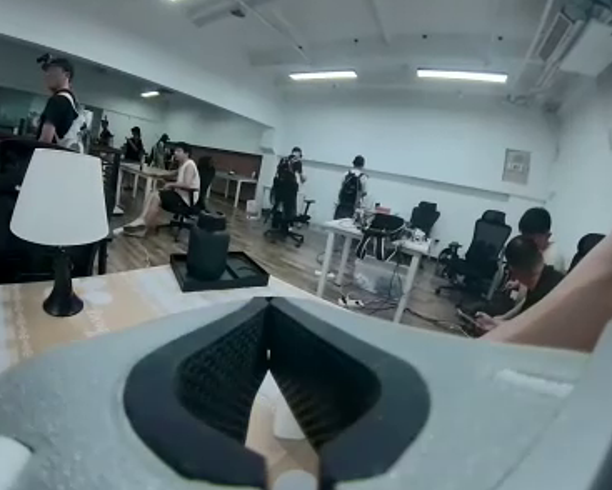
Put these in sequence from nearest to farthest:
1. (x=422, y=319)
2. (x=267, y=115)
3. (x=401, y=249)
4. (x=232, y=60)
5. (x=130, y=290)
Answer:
(x=130, y=290) < (x=401, y=249) < (x=422, y=319) < (x=232, y=60) < (x=267, y=115)

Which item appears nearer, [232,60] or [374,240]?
[374,240]

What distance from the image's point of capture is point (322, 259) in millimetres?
3804

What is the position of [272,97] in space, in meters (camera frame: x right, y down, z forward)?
(-0.683, -3.207, 4.829)

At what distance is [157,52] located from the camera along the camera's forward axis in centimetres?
254.1

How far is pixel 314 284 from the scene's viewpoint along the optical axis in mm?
2919

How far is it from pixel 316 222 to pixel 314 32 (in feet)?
11.72

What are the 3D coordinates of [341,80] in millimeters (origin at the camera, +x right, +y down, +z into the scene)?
(812, -3288, 4424)

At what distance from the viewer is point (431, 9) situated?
213.7 centimetres

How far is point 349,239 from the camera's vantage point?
9.133ft

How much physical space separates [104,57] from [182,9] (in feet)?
5.09

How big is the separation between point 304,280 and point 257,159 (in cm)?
370.3

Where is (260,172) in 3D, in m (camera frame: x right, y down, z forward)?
(-1.015, -1.629, 5.480)

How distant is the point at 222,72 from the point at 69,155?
4431 mm

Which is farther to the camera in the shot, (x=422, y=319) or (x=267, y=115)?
(x=267, y=115)

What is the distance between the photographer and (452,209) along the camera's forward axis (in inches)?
168.75

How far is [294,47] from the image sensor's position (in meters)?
3.39

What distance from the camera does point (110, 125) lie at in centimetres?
342.0

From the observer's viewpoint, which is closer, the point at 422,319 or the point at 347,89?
the point at 422,319

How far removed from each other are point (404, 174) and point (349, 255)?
2211 mm

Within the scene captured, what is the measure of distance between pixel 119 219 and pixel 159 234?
72.0cm

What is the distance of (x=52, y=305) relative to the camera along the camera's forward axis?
1.372 feet

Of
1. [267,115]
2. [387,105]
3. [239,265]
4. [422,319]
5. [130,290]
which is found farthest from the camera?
[267,115]
